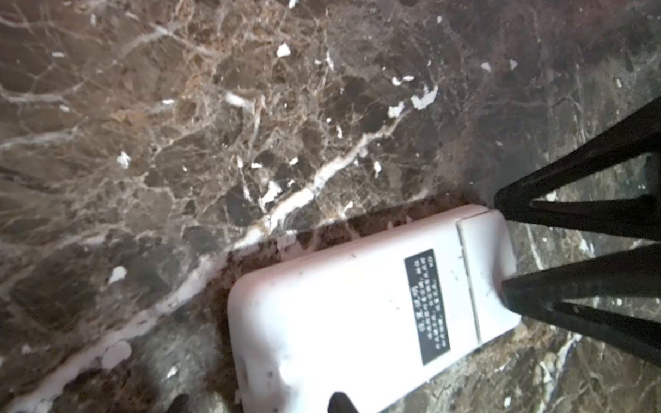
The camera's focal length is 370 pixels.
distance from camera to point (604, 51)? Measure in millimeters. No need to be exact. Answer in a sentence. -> I'd say 326 millimeters.
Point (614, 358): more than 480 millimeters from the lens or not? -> no
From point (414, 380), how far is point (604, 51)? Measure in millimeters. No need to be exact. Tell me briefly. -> Roughly 305 millimeters.
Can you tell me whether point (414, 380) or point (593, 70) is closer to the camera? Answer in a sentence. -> I'd say point (414, 380).
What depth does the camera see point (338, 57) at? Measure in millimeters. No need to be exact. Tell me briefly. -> Somewhere near 155 millimeters.
